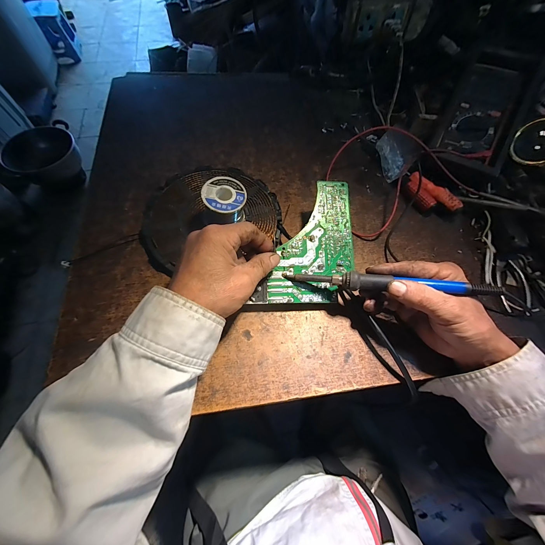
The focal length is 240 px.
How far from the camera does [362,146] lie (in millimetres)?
455

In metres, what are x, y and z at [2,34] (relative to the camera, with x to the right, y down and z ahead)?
(-1.532, -1.347, 1.380)

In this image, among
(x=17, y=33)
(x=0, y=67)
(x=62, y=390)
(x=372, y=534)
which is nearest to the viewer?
(x=62, y=390)

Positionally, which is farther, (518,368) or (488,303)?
(488,303)

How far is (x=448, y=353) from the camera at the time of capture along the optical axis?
27.8 centimetres

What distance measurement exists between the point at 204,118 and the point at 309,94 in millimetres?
227

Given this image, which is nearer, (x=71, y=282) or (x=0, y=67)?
(x=71, y=282)

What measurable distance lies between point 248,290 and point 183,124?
0.366 metres

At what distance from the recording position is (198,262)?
21.5 cm

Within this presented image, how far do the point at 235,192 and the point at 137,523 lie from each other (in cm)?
33.0

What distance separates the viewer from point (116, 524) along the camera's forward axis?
188 mm

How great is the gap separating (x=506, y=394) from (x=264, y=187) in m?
0.371

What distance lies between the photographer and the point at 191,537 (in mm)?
429

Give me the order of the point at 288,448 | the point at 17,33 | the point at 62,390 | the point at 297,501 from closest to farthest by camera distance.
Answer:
the point at 62,390
the point at 297,501
the point at 288,448
the point at 17,33

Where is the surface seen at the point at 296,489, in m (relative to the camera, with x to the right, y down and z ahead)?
(0.042, 0.376, 0.421)

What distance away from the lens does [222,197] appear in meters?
0.287

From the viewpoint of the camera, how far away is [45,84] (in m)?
1.657

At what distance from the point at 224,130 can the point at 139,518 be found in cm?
51.9

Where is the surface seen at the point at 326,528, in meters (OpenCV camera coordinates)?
(0.075, 0.357, 0.339)

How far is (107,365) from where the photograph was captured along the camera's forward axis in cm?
18.7

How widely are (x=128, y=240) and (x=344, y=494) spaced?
0.498 metres

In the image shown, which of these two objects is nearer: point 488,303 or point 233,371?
point 233,371

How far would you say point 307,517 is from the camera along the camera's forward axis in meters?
0.361
